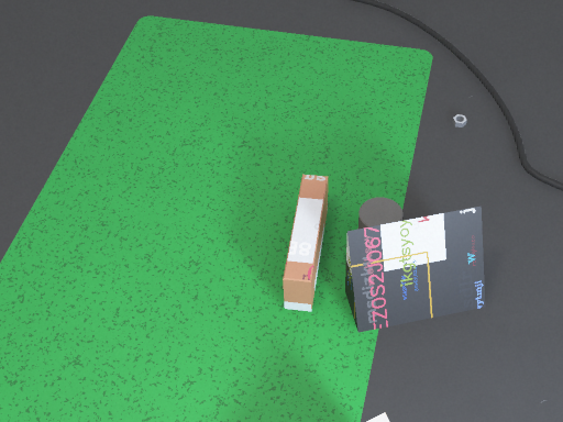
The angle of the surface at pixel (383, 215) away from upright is 90 deg.
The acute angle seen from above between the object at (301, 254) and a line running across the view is 81 deg.
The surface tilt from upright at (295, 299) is 0 deg.
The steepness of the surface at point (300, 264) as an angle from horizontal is 0 deg.
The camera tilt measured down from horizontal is 50 deg.
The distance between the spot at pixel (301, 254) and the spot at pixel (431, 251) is 8 cm.
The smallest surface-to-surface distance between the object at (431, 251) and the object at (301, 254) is 2 cm.
